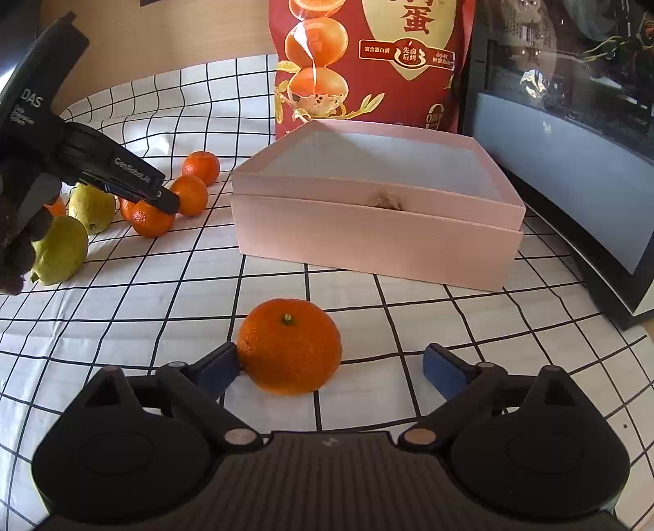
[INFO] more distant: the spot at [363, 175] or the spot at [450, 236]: The spot at [363, 175].
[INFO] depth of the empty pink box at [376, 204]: 7.2 in.
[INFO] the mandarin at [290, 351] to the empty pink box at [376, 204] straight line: 4.3 in.
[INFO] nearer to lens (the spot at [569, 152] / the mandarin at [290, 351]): The mandarin at [290, 351].
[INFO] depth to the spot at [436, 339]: 6.6 in.
